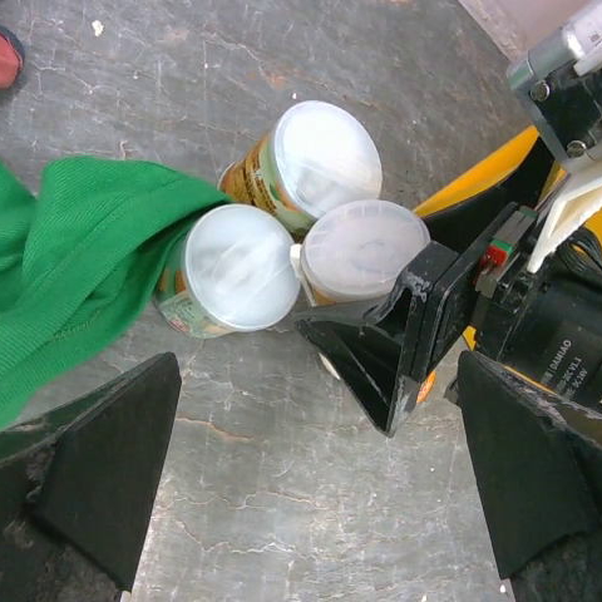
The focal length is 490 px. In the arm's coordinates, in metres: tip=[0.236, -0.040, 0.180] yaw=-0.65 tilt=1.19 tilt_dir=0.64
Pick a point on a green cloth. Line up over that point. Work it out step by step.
Green cloth: at (30, 282)
Where the gripper would land: (153, 387)
Offset right in the image ≈ -0.071 m
Offset up in the image ≈ 0.047 m
Image right, in the arm's axes = (cos(yaw), sin(yaw)) = (cos(-0.65), sin(-0.65)) = (0.796, -0.605)
Image up, in the arm's axes = (-sin(yaw), cos(yaw)) = (0.605, 0.796)
Move = offset right * image right + offset up * image up = -0.071 * (0.796, -0.605) + 0.047 * (0.605, 0.796) = (-0.028, 0.080) m
Goal = tip + move = (0.236, -0.040) + (-0.028, 0.080) = (0.208, 0.040) m
Distance to move = sqrt((-0.028)^2 + 0.080^2) = 0.085 m
Lined up already (within 0.02 m)? 0.085 >= 0.02, so no
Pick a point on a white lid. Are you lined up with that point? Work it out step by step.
White lid: at (238, 272)
Where the gripper would land: (153, 387)
Offset right in the image ≈ 0.021 m
Offset up in the image ≈ 0.056 m
Image right, in the arm's axes = (cos(yaw), sin(yaw)) = (cos(-0.65), sin(-0.65)) = (0.796, -0.605)
Image up, in the arm's axes = (-sin(yaw), cos(yaw)) = (0.605, 0.796)
Move = offset right * image right + offset up * image up = 0.021 * (0.796, -0.605) + 0.056 * (0.605, 0.796) = (0.051, 0.032) m
Goal = tip + move = (0.236, -0.040) + (0.051, 0.032) = (0.287, -0.008) m
Distance to move = sqrt(0.051^2 + 0.032^2) = 0.060 m
Lined up (within 0.02 m)? 0.060 >= 0.02, so no
